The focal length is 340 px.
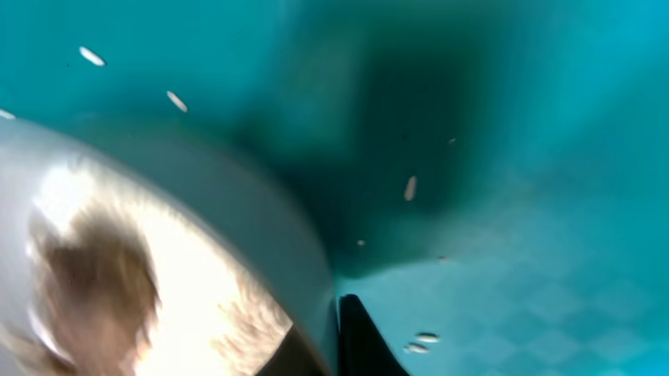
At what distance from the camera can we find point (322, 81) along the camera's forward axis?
0.082 m

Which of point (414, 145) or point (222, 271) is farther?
point (222, 271)

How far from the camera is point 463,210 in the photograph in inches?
3.54

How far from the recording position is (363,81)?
0.264 feet

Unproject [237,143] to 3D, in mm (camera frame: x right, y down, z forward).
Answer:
(-27, -13, 94)

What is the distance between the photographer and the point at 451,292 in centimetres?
10.2

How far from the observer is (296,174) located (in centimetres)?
9.5

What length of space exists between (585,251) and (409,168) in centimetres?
5.2

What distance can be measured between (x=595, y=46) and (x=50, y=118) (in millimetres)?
145

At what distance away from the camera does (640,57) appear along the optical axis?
0.226 ft

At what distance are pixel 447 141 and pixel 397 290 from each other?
50mm

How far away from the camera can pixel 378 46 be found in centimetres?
7.7

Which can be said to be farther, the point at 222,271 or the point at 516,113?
the point at 222,271

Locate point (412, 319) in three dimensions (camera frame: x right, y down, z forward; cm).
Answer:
(2.5, 4.2, 11.0)

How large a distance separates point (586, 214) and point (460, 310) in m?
0.045

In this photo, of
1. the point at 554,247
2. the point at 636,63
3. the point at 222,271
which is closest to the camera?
the point at 636,63

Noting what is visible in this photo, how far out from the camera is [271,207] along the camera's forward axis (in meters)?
0.100
